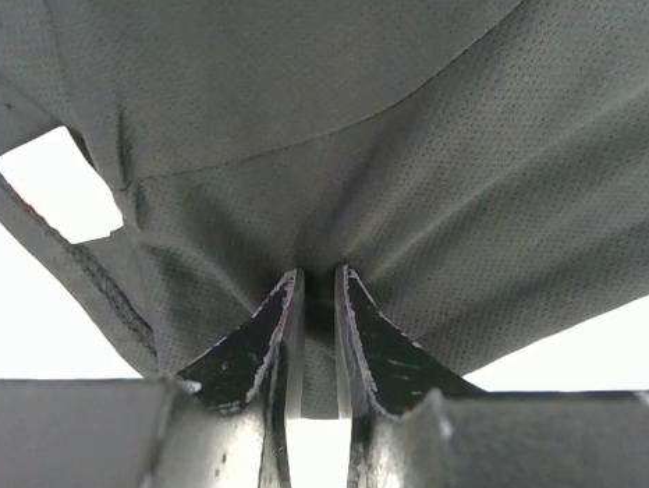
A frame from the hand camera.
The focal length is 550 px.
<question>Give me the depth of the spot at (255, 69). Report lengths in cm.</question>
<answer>12.6</answer>
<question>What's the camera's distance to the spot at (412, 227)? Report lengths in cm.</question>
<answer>14.2</answer>
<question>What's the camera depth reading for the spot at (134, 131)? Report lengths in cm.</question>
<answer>13.7</answer>
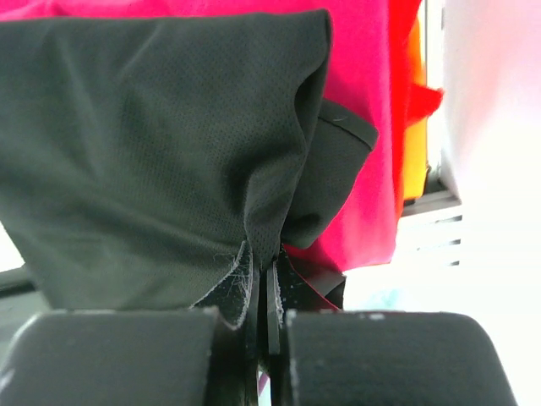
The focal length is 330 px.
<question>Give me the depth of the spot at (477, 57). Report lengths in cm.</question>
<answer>23.2</answer>
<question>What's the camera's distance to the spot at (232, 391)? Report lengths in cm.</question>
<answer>5.4</answer>
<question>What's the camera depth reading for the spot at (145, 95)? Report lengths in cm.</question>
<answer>13.1</answer>
